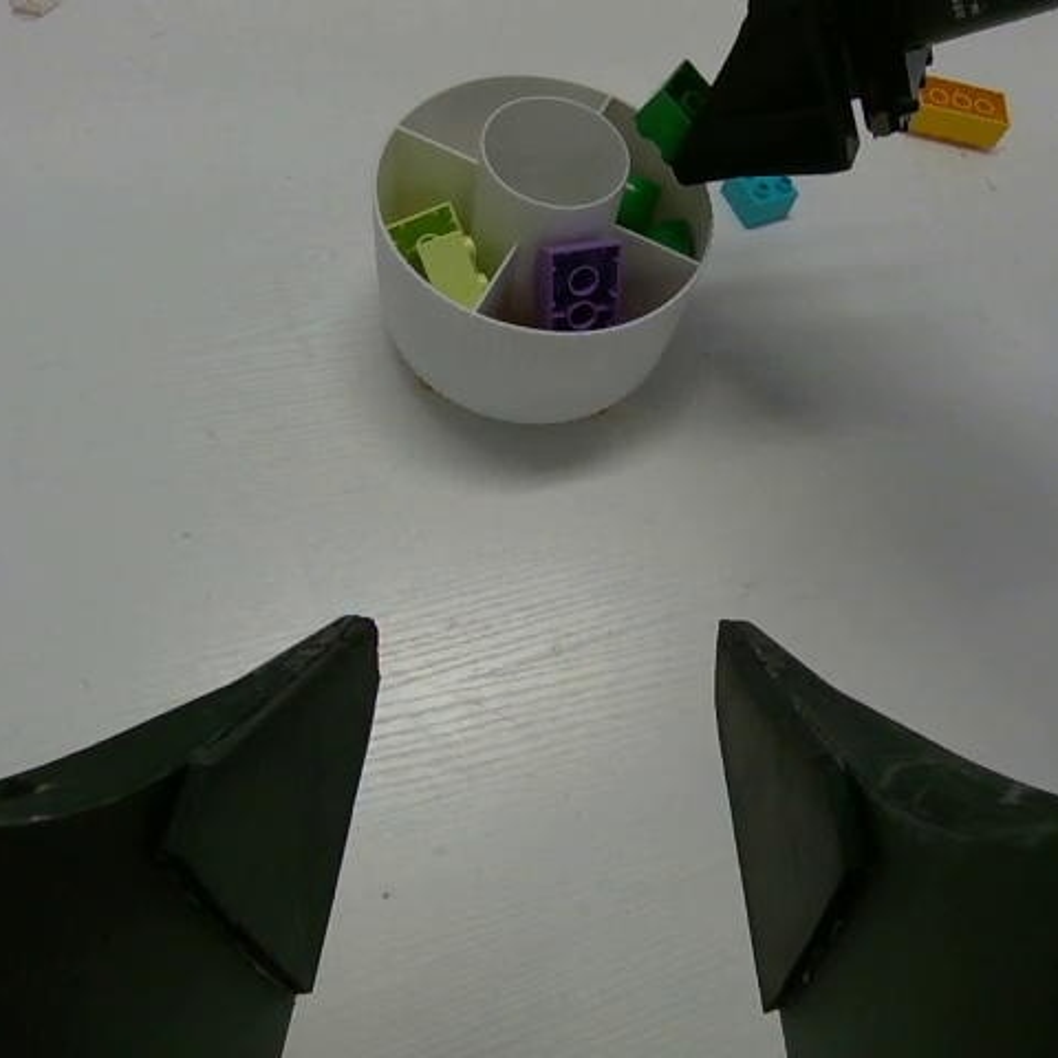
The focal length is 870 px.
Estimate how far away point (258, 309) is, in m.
0.437
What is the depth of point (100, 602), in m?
0.366
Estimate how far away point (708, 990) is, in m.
0.347
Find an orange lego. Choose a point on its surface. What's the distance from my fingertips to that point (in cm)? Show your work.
Where the fingertips would meet: at (542, 635), depth ≈ 14.9 cm
Orange lego: at (966, 115), depth ≈ 56.1 cm
Forward = object depth - fingertip depth = 56.1 - 14.9 = 41.2 cm
Right of the fingertips ≈ 26.2 cm
Down from the fingertips ≈ -29.3 cm
Total distance = √(forward² + right² + down²) = √(41.2² + 26.2² + (-29.3)²) = 56.9 cm
